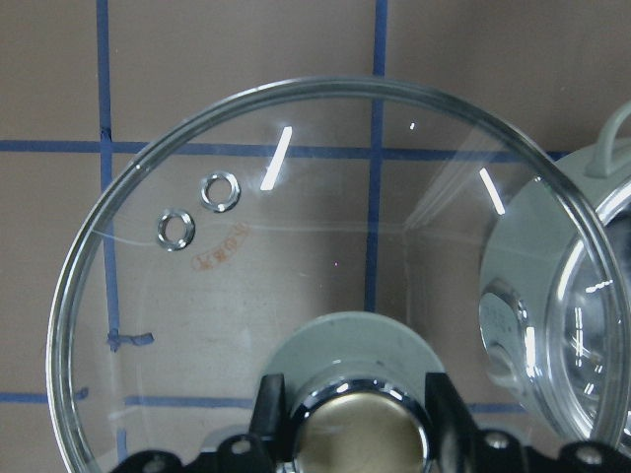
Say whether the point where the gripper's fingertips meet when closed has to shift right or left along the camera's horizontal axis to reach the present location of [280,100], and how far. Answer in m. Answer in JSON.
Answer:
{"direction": "left", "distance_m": 0.028}

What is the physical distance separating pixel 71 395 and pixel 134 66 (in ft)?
0.974

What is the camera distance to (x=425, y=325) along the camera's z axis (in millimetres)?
423

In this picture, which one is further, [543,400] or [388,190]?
[388,190]

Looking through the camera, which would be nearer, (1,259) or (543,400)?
(543,400)

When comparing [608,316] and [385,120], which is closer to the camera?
[608,316]

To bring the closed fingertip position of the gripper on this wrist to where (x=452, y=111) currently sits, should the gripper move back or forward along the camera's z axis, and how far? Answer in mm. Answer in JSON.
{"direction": "forward", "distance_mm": 21}

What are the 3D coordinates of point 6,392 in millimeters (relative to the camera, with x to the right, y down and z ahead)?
(-301, 151, 435)

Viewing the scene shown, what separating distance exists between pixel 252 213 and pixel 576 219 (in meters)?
0.276

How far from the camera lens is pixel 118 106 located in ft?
1.300

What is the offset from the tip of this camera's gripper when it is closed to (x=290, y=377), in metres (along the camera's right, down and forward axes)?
(-0.022, -0.010, -0.004)

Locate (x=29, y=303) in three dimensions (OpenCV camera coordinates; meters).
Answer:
(-0.270, 0.063, 0.422)

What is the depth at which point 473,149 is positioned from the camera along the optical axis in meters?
0.399

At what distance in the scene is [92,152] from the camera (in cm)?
40.2

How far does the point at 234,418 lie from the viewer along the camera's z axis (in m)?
0.437

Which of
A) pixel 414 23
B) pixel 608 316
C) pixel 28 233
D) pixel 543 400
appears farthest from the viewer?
pixel 28 233

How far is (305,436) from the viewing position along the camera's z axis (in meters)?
0.137

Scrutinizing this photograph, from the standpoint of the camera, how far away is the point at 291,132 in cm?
39.9

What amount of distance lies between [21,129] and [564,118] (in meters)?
0.475

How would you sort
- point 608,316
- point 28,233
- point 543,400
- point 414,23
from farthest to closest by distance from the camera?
point 28,233 → point 414,23 → point 543,400 → point 608,316

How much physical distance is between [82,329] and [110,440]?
4.49 inches

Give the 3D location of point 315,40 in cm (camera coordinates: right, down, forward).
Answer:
(-0.3, -16.6, 38.7)

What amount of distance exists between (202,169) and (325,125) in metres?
0.114

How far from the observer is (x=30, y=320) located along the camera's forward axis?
0.425 m

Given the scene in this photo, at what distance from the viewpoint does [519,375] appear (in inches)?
12.32

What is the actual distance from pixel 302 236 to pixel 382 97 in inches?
9.42

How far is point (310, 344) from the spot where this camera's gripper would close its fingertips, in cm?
2.5
